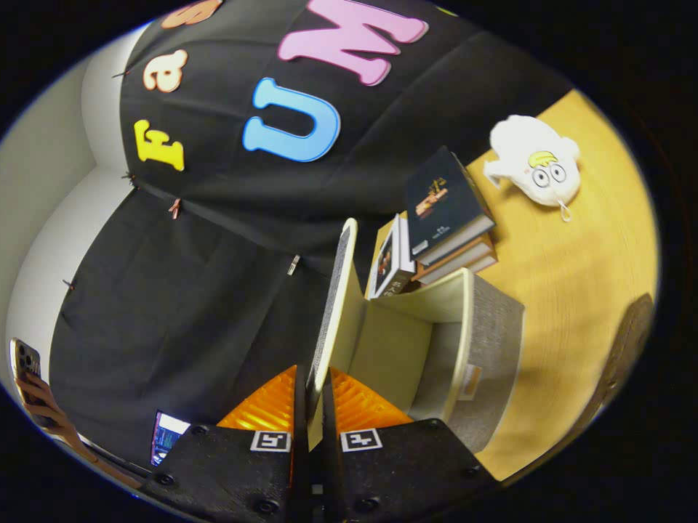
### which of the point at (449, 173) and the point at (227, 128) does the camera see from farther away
the point at (227, 128)

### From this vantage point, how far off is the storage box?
around 19 cm

